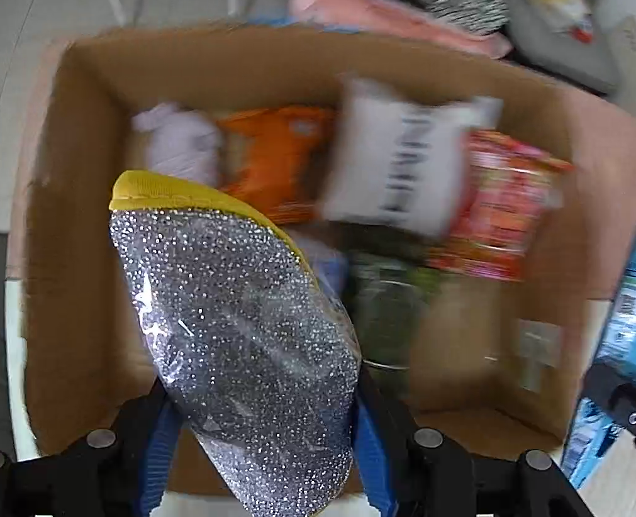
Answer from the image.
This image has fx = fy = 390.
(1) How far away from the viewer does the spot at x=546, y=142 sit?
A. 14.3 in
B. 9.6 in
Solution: B
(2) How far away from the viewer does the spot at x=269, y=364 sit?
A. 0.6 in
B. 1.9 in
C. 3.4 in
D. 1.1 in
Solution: C
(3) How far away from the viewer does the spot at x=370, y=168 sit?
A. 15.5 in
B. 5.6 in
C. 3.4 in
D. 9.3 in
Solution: D
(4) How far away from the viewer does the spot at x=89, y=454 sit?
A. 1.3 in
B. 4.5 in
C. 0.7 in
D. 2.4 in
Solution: D
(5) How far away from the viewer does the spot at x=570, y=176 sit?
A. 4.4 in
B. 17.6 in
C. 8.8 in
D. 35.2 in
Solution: C
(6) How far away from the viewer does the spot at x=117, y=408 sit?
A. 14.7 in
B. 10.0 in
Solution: B
